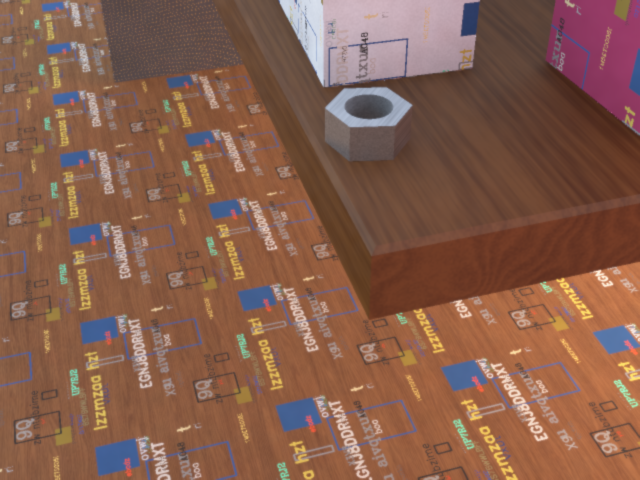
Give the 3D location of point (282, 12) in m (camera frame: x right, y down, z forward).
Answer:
(-0.017, -0.100, 0.388)

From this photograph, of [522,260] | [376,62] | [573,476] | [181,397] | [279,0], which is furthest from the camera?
[181,397]

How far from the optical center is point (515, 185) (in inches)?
11.18

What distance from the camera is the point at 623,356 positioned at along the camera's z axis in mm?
1473

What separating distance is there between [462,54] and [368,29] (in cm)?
4.1

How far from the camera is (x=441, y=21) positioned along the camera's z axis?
1.078 feet

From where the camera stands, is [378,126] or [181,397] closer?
[378,126]

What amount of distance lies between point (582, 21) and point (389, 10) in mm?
71

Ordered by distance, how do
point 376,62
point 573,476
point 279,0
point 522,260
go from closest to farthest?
point 522,260, point 376,62, point 279,0, point 573,476

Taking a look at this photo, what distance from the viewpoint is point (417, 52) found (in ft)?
1.097

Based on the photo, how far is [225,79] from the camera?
2233mm

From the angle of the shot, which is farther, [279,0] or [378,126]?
[279,0]

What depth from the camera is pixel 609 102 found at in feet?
1.040

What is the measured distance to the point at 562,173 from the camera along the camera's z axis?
28.9 cm

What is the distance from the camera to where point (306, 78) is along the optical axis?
0.341 m

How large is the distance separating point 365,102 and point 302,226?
145.2 centimetres

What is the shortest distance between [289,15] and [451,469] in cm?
103.9

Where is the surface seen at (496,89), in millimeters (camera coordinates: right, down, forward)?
(67, -57, 333)

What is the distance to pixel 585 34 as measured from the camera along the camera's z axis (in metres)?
0.321

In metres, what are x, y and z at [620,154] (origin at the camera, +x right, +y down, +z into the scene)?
(0.102, -0.029, 0.298)

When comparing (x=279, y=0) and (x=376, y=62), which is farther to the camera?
(x=279, y=0)

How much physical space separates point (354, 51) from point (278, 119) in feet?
0.151

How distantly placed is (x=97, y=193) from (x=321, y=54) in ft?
5.222
